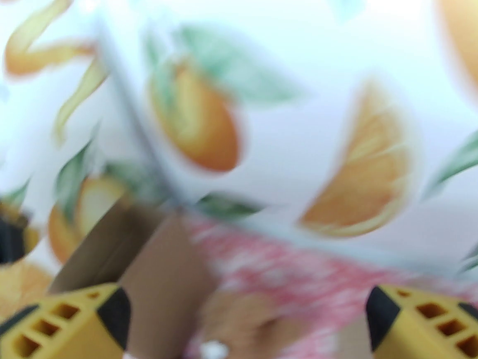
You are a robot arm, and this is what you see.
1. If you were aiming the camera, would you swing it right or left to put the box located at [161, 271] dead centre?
Left
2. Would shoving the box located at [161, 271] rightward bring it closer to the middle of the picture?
Yes
